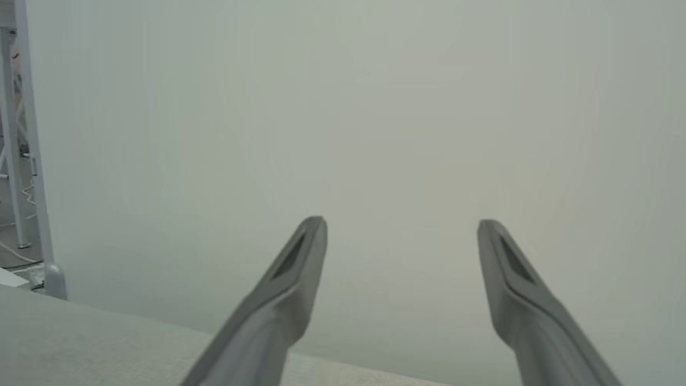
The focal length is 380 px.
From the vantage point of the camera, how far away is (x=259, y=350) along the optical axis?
73 millimetres

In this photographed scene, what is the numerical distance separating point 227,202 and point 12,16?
0.706 m

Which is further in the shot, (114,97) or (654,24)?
(114,97)

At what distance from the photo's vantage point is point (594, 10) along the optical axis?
416 millimetres

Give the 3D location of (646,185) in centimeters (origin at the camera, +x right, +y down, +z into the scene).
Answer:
(38.9, -0.9, 44.3)

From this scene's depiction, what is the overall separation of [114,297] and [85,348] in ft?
1.351

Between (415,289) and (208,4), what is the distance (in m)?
0.518

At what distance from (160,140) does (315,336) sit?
41.0 centimetres

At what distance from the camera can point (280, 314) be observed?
0.272 ft

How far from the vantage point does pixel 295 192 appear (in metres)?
0.599

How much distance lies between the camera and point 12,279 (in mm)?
911

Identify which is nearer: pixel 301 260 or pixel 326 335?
pixel 301 260

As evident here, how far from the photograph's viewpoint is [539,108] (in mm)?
462

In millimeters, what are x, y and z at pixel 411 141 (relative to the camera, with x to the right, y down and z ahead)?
(95, -72, 524)

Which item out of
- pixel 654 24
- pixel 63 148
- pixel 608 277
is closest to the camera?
pixel 654 24

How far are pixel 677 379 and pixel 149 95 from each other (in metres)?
0.914

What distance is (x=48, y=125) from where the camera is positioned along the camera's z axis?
727mm

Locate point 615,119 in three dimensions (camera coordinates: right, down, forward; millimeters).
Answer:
(339, -92, 437)

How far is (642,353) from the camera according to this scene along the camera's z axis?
0.494m

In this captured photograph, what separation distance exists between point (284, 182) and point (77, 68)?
1.341ft

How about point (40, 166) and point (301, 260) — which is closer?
point (301, 260)

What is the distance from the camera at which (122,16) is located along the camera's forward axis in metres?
0.623

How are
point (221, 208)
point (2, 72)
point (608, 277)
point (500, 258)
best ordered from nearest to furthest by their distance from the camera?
point (500, 258) → point (608, 277) → point (221, 208) → point (2, 72)
